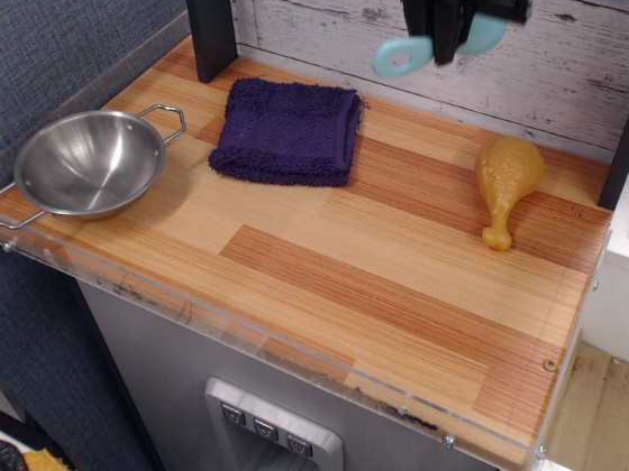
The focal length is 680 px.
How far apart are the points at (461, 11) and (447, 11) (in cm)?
0.8
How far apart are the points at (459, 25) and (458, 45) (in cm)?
1.7
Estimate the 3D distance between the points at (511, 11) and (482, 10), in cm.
1.7
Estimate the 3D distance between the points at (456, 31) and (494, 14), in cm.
2.3
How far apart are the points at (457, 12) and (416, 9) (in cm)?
2.6
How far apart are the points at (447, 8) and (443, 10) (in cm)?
0.4
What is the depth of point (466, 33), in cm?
41.2
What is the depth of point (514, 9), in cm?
36.4
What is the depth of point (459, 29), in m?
0.38
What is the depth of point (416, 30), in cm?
39.9
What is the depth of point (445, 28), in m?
0.39
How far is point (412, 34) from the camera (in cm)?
40.3
